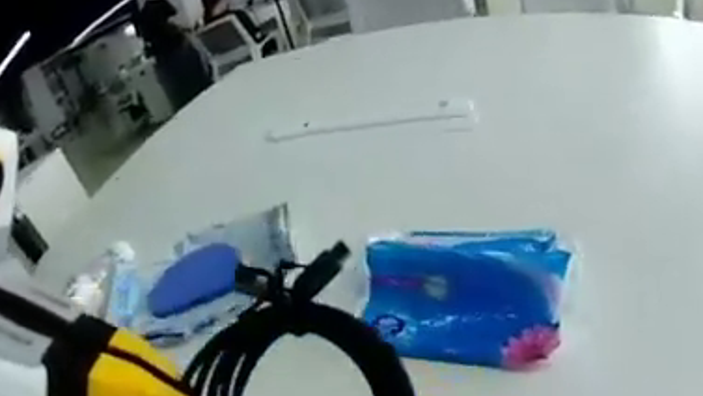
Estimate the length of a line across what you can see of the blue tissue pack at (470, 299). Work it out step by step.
Physical size: about 12.4 cm
Endpoints: (368, 299), (560, 299)
Size in pixels = 560 - 368 = 192 px
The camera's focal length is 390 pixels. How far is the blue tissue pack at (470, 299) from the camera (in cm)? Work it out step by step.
Depth = focal length * physical size / size in pixels = 390 * 12.4 / 192 = 25.2 cm
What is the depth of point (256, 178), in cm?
46.1
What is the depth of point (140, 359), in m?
0.136
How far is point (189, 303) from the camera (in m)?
0.305
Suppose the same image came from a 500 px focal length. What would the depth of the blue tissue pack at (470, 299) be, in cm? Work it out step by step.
Depth = focal length * physical size / size in pixels = 500 * 12.4 / 192 = 32.3 cm
